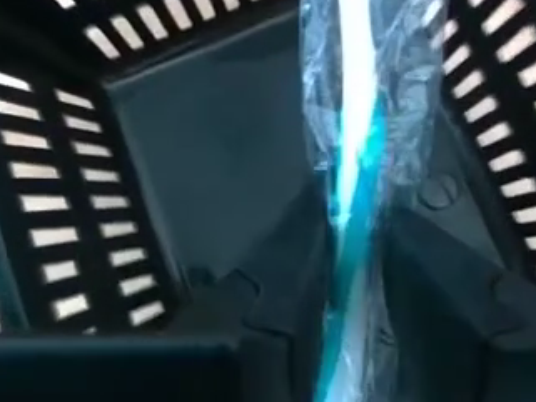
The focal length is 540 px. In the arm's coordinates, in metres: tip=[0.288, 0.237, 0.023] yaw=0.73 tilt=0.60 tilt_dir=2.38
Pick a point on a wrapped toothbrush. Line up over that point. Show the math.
Wrapped toothbrush: pixel (363, 49)
Spot straight below the gripper: (355, 231)
Error right in the picture ≈ 0.001 m
Error up in the picture ≈ 0.026 m
Picture right, in the arm's axes = (cos(yaw), sin(yaw)) = (cos(0.73), sin(0.73)) = (0.745, 0.667)
Picture up, in the arm's axes = (-sin(yaw), cos(yaw)) = (-0.667, 0.745)
Move = error right × picture right + error up × picture up = 0.001 × (0.745, 0.667) + 0.026 × (-0.667, 0.745) = (-0.017, 0.020) m
Goal = tip + move = (0.288, 0.237) + (-0.017, 0.020) = (0.271, 0.257) m
Length of the move = √((-0.017)² + 0.020²) = 0.026 m
Lined up already (within 0.02 m)? 0.026 ≥ 0.02, so no
